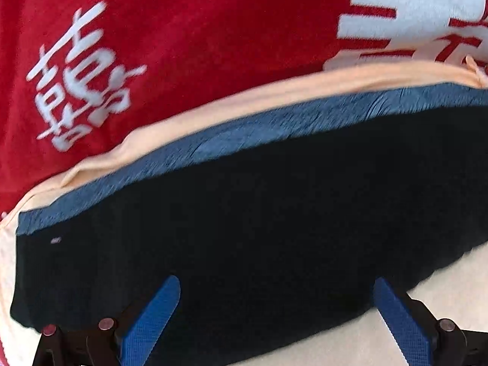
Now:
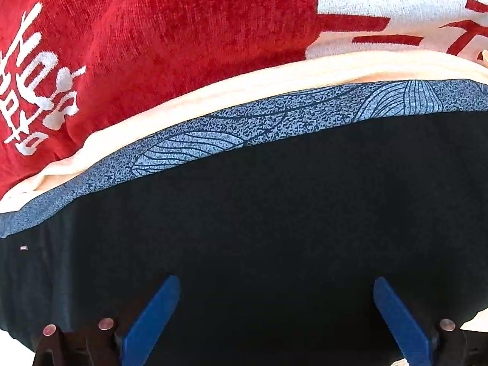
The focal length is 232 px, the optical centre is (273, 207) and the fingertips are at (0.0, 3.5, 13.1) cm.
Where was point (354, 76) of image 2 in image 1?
[362, 84]
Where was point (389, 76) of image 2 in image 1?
[389, 83]
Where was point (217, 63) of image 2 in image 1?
[257, 71]
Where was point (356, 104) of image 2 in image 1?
[366, 106]
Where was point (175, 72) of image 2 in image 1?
[223, 77]
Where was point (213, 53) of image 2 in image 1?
[255, 63]
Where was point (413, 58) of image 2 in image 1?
[408, 67]
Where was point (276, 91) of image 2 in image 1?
[301, 97]
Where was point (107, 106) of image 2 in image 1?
[156, 104]
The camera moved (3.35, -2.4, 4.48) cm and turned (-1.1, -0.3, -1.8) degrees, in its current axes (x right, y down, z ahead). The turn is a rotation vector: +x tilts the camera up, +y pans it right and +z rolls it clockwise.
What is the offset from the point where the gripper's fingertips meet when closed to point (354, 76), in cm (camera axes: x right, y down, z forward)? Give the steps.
Same point in image 1: (362, 84)
Lens distortion: too large to triangulate
Estimated depth ~ 15.7 cm
Right of the camera ~ 6.5 cm
Down from the camera ~ -10.6 cm
Offset = (right, down, depth) - fingertips = (6.5, -10.6, 15.7) - (0.0, 3.5, 13.1) = (6.5, -14.1, 2.6) cm
Between the fingers? no
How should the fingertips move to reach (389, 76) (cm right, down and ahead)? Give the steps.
Same point in image 1: (389, 83)
Lens distortion: too large to triangulate
Estimated depth ~ 15.3 cm
Right of the camera ~ 9.6 cm
Down from the camera ~ -10.9 cm
Offset = (right, down, depth) - fingertips = (9.6, -10.9, 15.3) - (0.0, 3.5, 13.1) = (9.6, -14.4, 2.2) cm
Between the fingers? no
